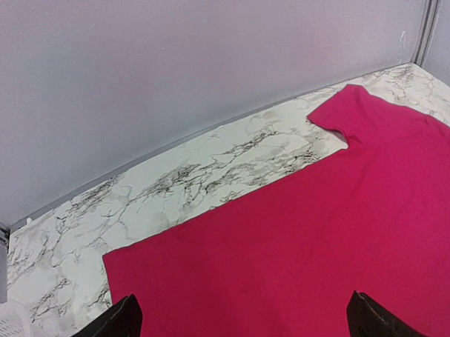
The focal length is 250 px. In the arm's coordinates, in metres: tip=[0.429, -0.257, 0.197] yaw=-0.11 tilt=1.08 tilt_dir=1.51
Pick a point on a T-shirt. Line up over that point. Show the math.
T-shirt: at (257, 275)
Spot straight below the gripper: (262, 333)
Gap right in the image ≈ -0.003 m
Gap up in the image ≈ 0.069 m
Image right, in the arm's axes = (cos(yaw), sin(yaw)) = (cos(-0.11), sin(-0.11)) = (0.994, -0.110)
Image up, in the arm's axes = (-sin(yaw), cos(yaw)) = (0.110, 0.994)
Move = gap right · image right + gap up · image up = -0.003 · (0.994, -0.110) + 0.069 · (0.110, 0.994) = (0.005, 0.069) m
Goal = tip + move = (0.429, -0.257) + (0.005, 0.069) = (0.434, -0.188) m
Length of the move = √(0.005² + 0.069²) = 0.069 m
Already lined up (within 0.02 m)? 0.069 ≥ 0.02, so no
